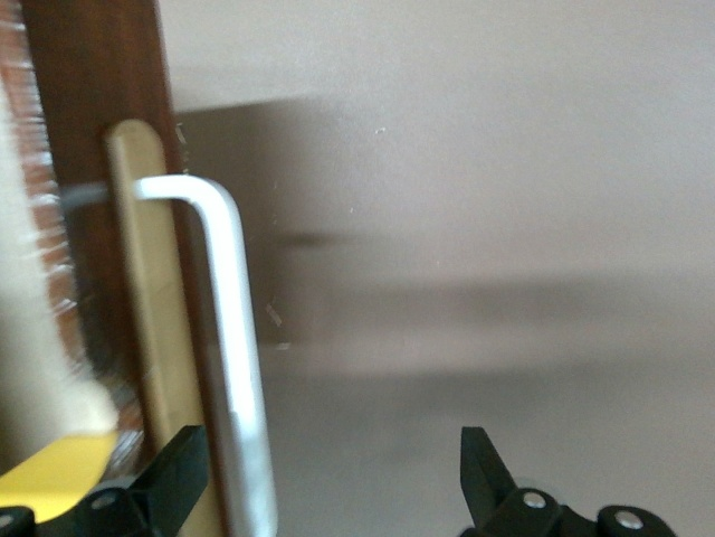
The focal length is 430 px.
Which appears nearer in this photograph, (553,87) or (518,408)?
(553,87)

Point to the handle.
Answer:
(230,336)

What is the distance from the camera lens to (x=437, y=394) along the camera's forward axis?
313 mm

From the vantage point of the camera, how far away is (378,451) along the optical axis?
1.071ft

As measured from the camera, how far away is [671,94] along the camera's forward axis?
26.0 centimetres

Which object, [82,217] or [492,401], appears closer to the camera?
[82,217]

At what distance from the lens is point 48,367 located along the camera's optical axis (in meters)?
0.169

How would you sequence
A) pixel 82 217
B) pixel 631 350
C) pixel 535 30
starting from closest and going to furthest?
pixel 82 217
pixel 535 30
pixel 631 350

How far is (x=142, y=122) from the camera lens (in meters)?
0.174

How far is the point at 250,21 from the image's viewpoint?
0.284 meters

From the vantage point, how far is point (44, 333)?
0.167 m

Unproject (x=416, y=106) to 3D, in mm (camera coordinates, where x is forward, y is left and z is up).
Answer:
(280, -36, 108)

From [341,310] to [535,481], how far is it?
0.190 meters

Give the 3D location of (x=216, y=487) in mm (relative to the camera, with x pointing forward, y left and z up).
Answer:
(201, 68, -100)

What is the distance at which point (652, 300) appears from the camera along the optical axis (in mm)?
283

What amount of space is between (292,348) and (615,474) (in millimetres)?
249

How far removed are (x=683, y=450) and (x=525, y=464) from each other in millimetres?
106

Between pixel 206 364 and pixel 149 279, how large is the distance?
0.175 feet
